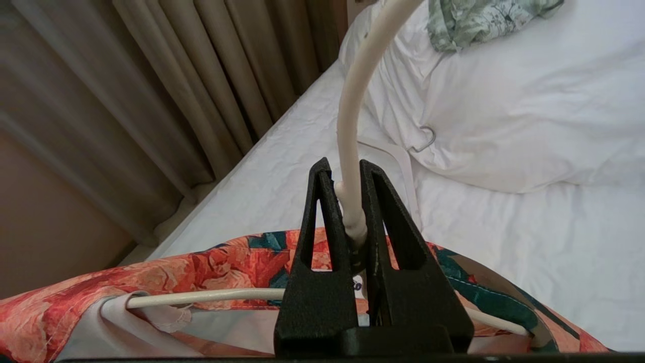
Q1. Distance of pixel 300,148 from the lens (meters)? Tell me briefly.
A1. The depth of pixel 300,148 is 1.127 meters.

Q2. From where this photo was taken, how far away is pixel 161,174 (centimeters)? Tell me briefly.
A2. Along the camera's viewing axis, pixel 161,174 is 162.6 centimeters out.

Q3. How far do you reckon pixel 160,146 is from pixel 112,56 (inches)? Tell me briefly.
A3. The distance of pixel 160,146 from pixel 112,56 is about 17.3 inches.

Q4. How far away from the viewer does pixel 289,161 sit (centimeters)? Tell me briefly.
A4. From the viewpoint of this photo, pixel 289,161 is 109.9 centimeters away.

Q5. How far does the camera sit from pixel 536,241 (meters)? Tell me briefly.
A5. Pixel 536,241 lies at roughly 0.794 meters from the camera.

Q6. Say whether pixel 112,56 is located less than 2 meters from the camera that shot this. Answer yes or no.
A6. yes

